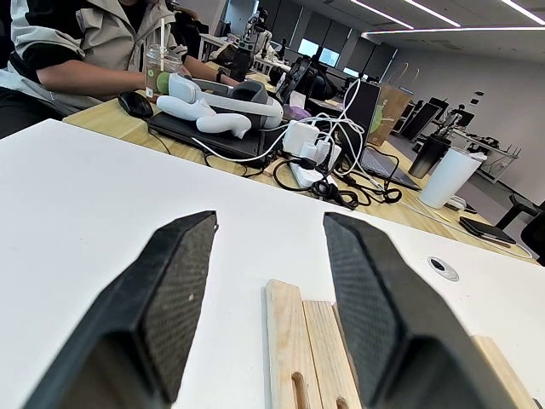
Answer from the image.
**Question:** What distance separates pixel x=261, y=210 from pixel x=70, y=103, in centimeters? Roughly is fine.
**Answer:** Close to 77 centimeters.

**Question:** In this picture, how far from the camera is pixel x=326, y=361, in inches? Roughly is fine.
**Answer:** Close to 9 inches.

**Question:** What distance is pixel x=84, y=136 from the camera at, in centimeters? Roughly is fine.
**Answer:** The depth is 42 centimeters.

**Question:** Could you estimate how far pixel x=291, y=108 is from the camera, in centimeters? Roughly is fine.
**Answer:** It's about 101 centimeters away.

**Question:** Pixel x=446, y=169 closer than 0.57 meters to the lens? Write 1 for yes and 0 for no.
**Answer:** 0

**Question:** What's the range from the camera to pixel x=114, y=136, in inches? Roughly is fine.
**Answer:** Roughly 19 inches from the viewpoint.

